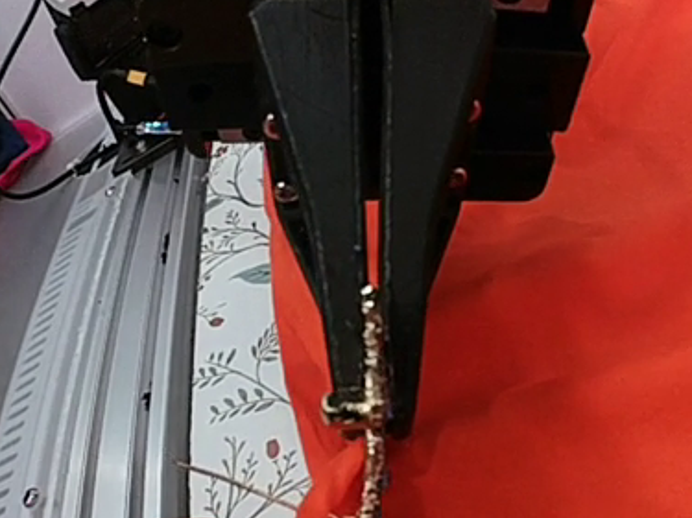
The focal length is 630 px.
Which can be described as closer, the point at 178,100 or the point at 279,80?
the point at 279,80

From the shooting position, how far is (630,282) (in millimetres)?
188

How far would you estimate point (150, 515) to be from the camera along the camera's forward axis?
0.715 ft

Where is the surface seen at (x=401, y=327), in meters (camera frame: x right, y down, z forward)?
(0.008, 0.010, 0.095)

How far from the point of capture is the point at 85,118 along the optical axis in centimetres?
72.3

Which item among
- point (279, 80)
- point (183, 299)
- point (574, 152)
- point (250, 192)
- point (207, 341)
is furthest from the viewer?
point (250, 192)

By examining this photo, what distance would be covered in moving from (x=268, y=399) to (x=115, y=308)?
0.481 ft

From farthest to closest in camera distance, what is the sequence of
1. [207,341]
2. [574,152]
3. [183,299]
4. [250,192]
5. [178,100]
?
[250,192], [183,299], [207,341], [574,152], [178,100]

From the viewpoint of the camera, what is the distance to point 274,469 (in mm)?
210

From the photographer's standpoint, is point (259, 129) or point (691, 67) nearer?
point (259, 129)

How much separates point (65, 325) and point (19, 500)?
0.12 metres

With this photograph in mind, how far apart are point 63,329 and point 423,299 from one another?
0.32 metres

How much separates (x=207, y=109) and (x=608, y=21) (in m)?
0.27

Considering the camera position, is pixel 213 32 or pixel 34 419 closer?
pixel 213 32

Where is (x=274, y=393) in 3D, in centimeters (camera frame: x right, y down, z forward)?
(-2.8, 5.1, 23.7)

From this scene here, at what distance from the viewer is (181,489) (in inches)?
8.71

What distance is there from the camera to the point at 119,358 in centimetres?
30.3

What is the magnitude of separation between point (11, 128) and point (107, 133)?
7.33 inches

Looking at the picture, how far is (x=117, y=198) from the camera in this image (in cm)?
46.1

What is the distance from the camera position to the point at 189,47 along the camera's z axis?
0.12 m

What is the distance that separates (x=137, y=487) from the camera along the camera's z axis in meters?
0.23

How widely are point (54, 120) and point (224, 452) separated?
2.162 ft

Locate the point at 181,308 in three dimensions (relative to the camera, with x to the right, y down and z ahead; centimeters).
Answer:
(-8.3, 2.5, 31.0)
